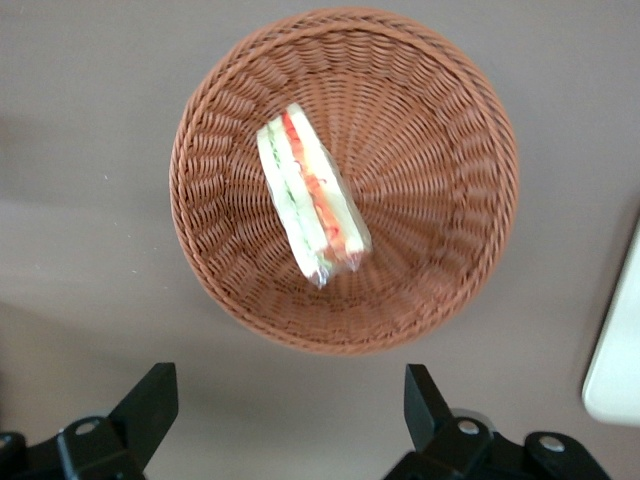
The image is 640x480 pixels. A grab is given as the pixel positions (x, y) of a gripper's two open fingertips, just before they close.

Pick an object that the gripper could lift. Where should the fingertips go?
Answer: [[271, 245], [370, 192]]

